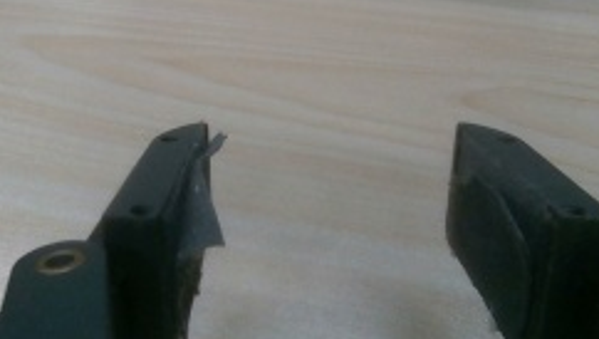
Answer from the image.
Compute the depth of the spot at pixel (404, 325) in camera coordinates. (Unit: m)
Depth: 0.124 metres.
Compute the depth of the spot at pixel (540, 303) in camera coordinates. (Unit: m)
Depth: 0.072 metres.
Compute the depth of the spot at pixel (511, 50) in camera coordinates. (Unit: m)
Depth: 0.178 metres.
